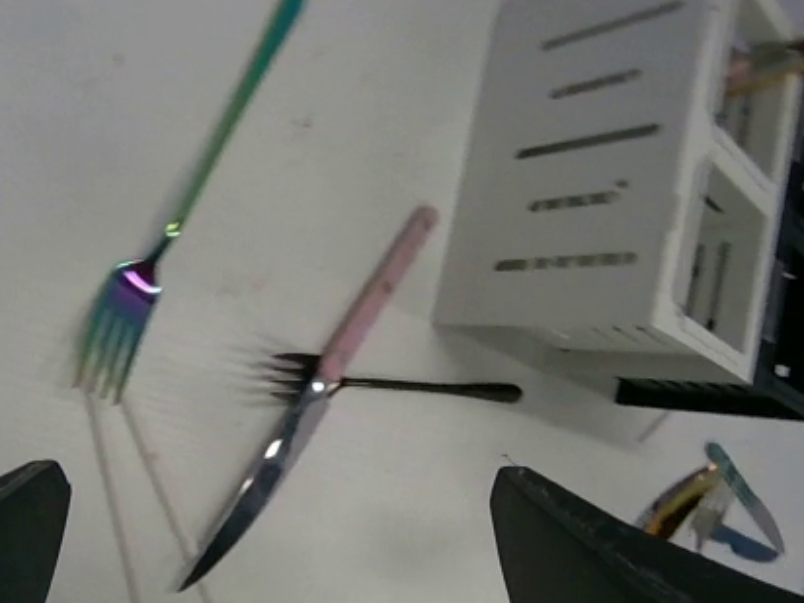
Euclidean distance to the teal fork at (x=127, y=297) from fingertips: 7 in
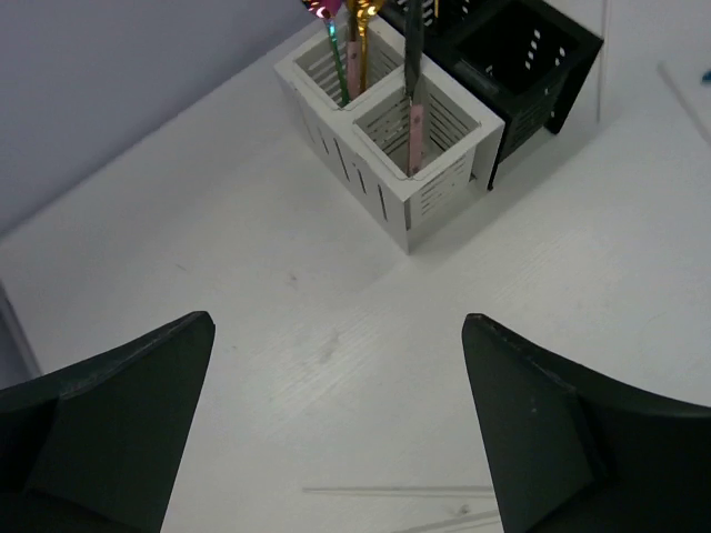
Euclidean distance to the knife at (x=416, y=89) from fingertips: 11 in
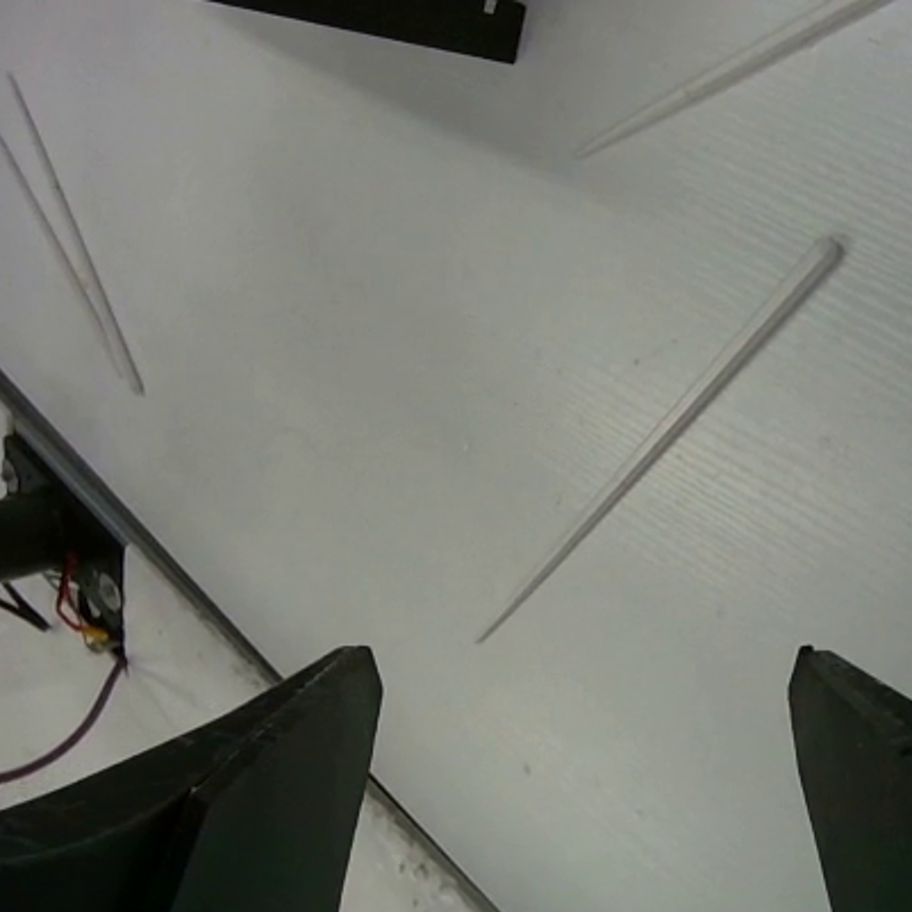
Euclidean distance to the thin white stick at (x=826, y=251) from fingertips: 7 in
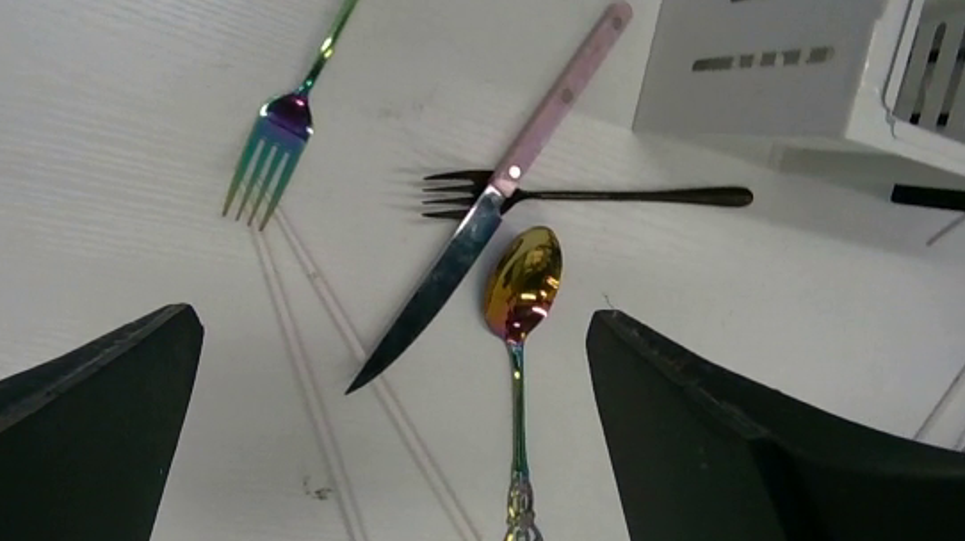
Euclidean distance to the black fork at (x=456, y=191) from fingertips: 8 in
